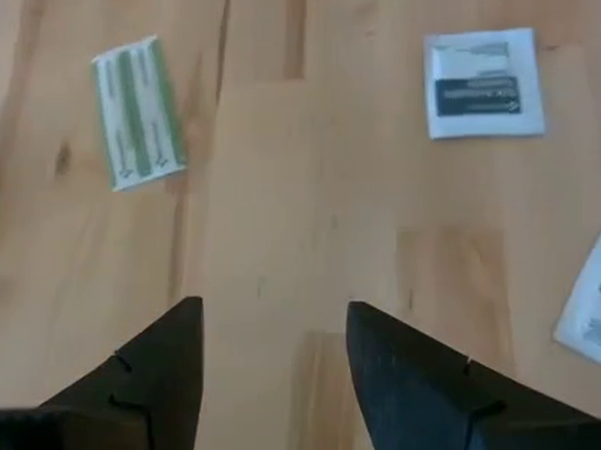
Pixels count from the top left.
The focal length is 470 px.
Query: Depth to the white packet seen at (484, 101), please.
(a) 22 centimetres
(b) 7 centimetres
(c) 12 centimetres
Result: a
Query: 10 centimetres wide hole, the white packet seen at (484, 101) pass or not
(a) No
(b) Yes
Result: b
